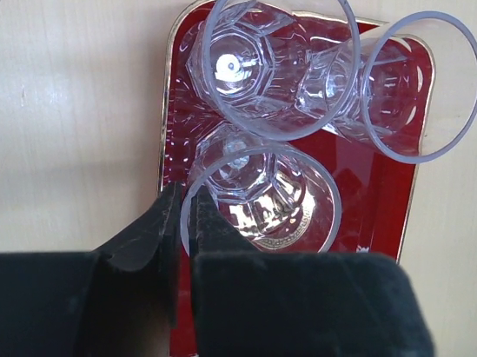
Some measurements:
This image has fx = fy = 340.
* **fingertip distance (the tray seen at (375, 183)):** 15 centimeters
